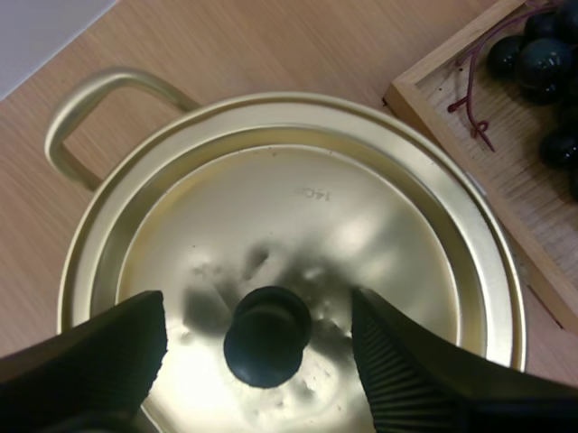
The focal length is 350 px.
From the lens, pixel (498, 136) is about 184 millimetres away.
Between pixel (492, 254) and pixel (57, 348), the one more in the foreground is pixel (57, 348).
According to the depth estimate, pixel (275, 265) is 130 millimetres from the camera.
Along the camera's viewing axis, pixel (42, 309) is 215 millimetres out.
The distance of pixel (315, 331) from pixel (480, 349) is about 59 millimetres.
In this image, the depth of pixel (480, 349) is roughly 123 millimetres.
